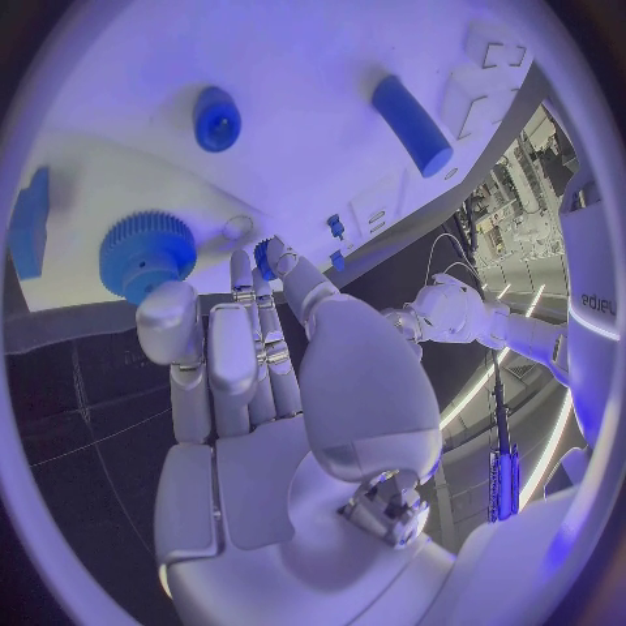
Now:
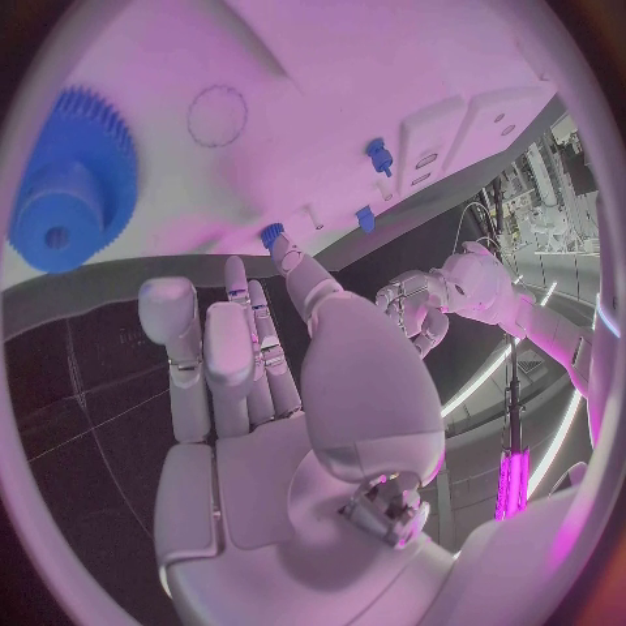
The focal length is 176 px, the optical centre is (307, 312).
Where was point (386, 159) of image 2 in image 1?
[339, 229]
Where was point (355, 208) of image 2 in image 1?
[328, 252]
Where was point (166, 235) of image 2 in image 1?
[198, 282]
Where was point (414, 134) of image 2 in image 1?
[359, 208]
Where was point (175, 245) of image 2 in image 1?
[202, 288]
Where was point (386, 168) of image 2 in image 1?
[340, 234]
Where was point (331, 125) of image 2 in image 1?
[300, 218]
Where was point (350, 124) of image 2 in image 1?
[312, 215]
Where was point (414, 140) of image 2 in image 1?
[360, 210]
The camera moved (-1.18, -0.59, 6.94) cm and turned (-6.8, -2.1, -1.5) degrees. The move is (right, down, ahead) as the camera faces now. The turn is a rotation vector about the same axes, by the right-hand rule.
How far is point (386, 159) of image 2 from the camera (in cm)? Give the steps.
Match in image 1: (339, 229)
Lens distortion: too large to triangulate
Estimated depth ≈ 9.6 cm
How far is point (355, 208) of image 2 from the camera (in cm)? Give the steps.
Match in image 1: (328, 252)
Lens distortion: too large to triangulate
Estimated depth ≈ 19.7 cm
